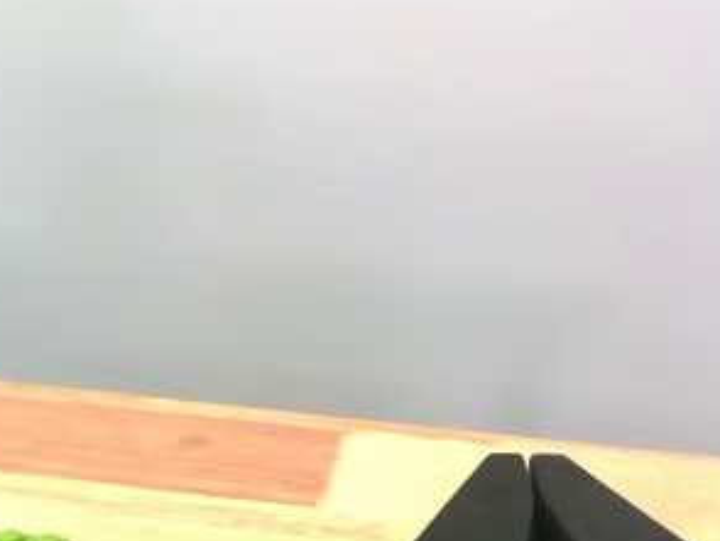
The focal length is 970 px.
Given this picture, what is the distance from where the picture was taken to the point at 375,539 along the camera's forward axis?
43.0cm

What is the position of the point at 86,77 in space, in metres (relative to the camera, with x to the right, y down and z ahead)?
(-0.284, -0.202, 1.054)

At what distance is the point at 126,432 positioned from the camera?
20.39 inches

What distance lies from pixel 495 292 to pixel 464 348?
0.076 metres

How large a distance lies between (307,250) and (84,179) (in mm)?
254

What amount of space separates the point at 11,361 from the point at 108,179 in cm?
26.3

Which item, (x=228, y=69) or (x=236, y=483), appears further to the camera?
(x=228, y=69)

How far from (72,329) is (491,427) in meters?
0.497

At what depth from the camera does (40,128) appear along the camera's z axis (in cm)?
108.0

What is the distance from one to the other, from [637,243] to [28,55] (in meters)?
0.670

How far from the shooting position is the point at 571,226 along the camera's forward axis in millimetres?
1013

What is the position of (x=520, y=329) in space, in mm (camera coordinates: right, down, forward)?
(178, 65, 1058)

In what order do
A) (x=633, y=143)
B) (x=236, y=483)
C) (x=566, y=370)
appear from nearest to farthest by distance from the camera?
1. (x=236, y=483)
2. (x=633, y=143)
3. (x=566, y=370)

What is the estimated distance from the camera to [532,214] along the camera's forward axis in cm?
101.7

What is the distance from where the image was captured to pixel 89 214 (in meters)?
1.101

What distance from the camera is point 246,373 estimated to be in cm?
113.0

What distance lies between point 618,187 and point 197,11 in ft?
1.530

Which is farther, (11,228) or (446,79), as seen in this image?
(11,228)

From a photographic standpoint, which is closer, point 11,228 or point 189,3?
point 189,3

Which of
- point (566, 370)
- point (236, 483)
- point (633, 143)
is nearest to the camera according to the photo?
point (236, 483)

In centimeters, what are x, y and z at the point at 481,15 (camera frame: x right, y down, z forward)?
(12.1, -25.2, 96.5)

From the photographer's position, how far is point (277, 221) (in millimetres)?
1067

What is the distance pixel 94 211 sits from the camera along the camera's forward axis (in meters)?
1.099
